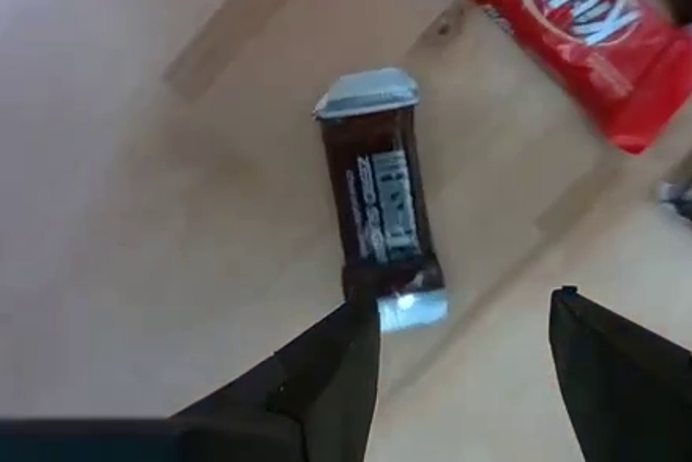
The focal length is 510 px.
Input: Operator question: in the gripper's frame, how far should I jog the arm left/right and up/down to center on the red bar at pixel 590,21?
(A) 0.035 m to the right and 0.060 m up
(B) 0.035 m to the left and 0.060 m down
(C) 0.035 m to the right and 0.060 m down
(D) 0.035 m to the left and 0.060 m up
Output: (A)
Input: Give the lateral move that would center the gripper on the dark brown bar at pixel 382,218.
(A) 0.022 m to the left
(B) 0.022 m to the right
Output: (A)
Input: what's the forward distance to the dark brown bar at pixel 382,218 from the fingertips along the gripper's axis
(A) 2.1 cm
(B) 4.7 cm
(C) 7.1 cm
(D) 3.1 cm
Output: (B)
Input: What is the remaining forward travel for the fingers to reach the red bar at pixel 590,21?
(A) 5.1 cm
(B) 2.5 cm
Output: (A)
